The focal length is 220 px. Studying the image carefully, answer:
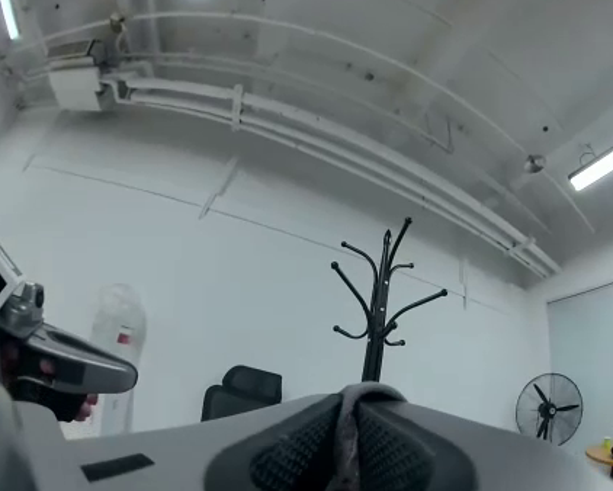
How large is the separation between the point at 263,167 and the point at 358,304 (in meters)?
1.505

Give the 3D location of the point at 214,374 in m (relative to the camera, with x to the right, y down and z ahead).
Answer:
(-0.623, 0.794, 1.242)

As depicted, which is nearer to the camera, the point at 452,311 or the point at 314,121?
the point at 314,121

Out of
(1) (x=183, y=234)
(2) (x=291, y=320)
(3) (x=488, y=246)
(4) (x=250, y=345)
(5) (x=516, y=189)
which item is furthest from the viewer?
(3) (x=488, y=246)

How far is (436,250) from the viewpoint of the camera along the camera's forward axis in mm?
2117

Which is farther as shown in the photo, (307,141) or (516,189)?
(516,189)

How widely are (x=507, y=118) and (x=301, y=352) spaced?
2942 millimetres

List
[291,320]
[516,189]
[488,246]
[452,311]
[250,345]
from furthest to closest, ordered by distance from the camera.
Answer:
[488,246] > [516,189] > [452,311] > [291,320] > [250,345]

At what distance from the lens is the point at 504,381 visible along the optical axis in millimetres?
1522

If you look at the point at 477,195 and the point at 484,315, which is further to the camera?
the point at 477,195

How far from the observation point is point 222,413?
1045 millimetres

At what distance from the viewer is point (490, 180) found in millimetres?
1866

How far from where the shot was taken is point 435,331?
5.450ft

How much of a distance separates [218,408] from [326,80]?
274.8 centimetres

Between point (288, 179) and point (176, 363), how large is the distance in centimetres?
173.2

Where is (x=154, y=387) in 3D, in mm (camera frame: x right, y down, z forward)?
(-1027, 852, 1136)

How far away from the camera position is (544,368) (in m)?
1.486

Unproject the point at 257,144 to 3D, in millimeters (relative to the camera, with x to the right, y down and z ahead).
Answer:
(-504, -1022, 2210)

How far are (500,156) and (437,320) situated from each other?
6.490ft

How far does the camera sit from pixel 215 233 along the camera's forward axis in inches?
66.13

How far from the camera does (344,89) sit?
1.930 m

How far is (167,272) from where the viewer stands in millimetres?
1480

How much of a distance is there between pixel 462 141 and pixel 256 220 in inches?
86.26
